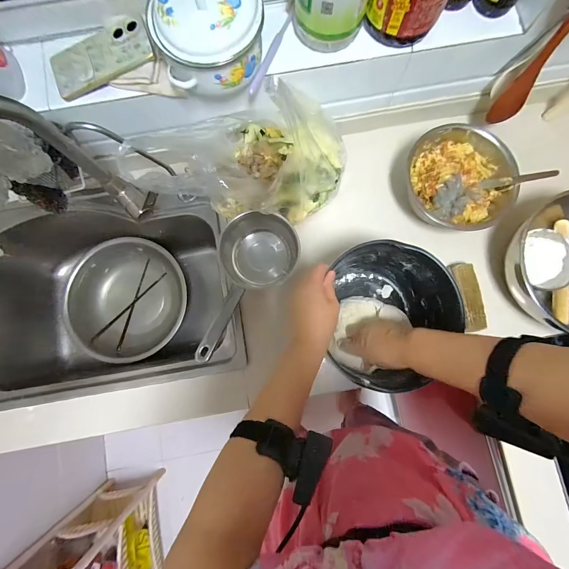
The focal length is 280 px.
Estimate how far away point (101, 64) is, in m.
0.439
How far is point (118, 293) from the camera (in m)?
0.705
